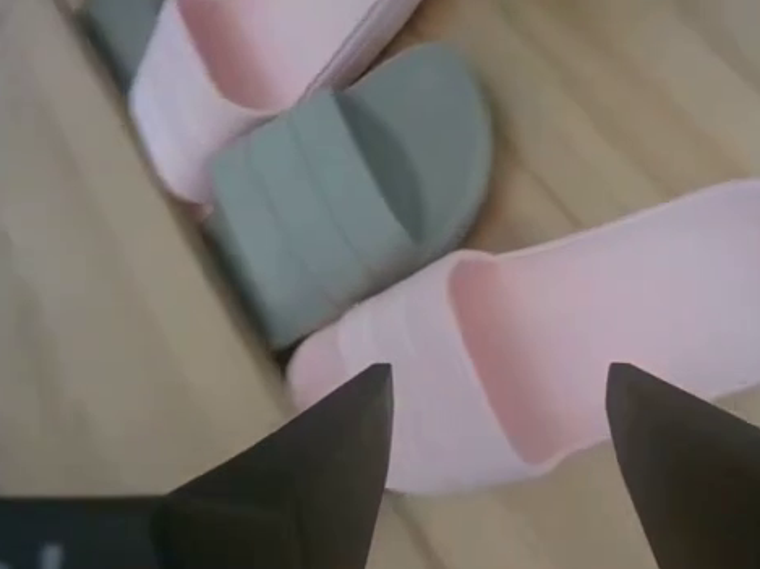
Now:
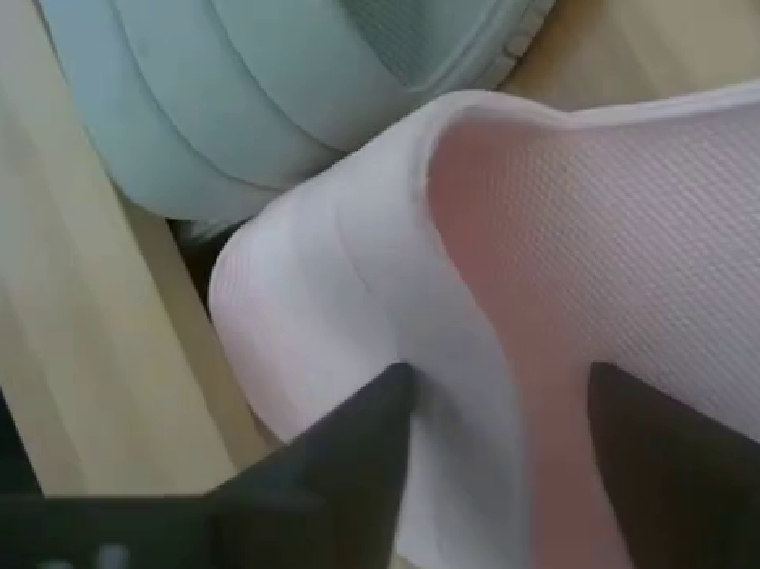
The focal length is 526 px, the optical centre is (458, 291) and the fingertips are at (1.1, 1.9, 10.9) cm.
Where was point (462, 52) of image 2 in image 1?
[445, 229]
